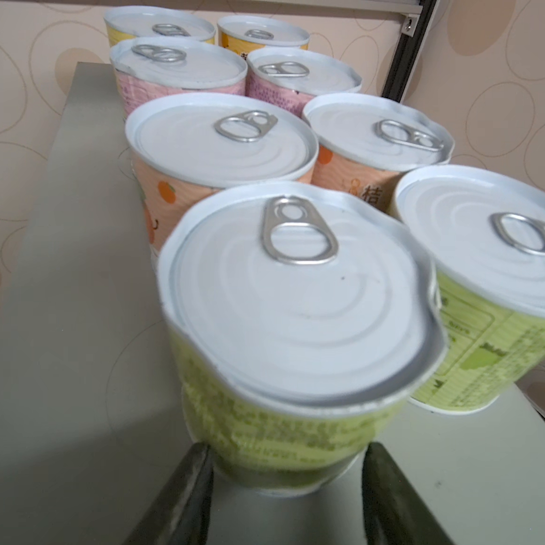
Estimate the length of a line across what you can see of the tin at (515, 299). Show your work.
Actual span ≈ 7.6 cm
Edge pixels: (500, 175), (524, 373)
Span in the image = √((524 − 500)² + (373 − 175)²) = 199 px
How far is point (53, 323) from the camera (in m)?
0.130
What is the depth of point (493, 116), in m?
0.525
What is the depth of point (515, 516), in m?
0.108
